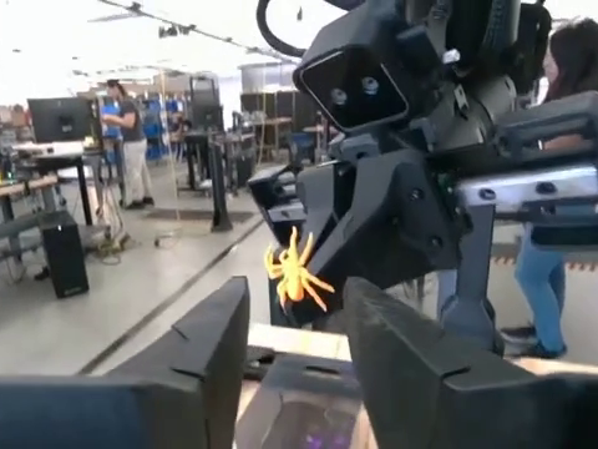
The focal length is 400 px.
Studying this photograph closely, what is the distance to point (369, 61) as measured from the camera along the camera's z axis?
0.17 meters

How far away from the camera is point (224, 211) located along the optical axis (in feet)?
15.04

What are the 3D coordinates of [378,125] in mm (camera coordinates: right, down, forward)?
(38, -48, 199)

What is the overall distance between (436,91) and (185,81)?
228.20 inches

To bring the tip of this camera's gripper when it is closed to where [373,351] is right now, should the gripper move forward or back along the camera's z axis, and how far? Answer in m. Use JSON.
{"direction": "back", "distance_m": 0.024}

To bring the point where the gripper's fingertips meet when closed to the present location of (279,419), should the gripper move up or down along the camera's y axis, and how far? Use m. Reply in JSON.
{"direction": "down", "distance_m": 0.279}

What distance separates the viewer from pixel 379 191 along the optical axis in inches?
6.71

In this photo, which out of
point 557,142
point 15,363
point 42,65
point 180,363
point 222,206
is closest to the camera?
point 180,363

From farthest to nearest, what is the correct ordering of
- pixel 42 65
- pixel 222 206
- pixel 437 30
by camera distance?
pixel 42 65 → pixel 222 206 → pixel 437 30

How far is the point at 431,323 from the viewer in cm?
7.9

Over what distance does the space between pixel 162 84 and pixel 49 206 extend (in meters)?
2.69

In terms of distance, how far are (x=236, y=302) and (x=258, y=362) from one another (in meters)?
0.69

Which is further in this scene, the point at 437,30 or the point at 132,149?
the point at 132,149

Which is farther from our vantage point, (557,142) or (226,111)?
(226,111)

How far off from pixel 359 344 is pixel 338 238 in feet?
0.25

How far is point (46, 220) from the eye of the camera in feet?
9.89

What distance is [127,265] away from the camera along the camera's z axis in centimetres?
358.1

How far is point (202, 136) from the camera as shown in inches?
214.50

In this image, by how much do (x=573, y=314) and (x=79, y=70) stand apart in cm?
583.6

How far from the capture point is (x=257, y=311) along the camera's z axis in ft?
8.95

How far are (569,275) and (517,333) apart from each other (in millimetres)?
1139

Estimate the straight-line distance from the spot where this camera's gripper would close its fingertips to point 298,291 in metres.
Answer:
0.05

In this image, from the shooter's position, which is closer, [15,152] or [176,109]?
[15,152]

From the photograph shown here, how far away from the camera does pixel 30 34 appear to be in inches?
185.41

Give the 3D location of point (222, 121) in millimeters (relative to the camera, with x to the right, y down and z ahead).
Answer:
(-1075, -1430, 5558)

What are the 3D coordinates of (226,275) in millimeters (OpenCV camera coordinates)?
(-612, 420, 3322)

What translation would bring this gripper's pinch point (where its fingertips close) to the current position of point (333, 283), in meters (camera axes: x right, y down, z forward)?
(0.013, 0.004, 0.054)
